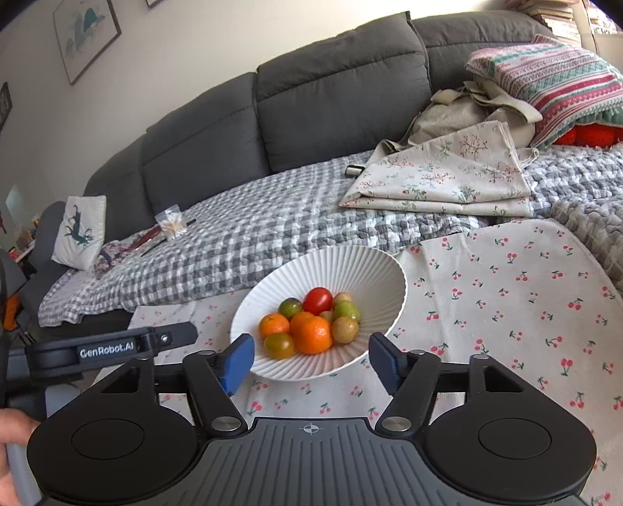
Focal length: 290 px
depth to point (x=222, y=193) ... 934mm.
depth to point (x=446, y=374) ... 80mm.
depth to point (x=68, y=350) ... 107mm.
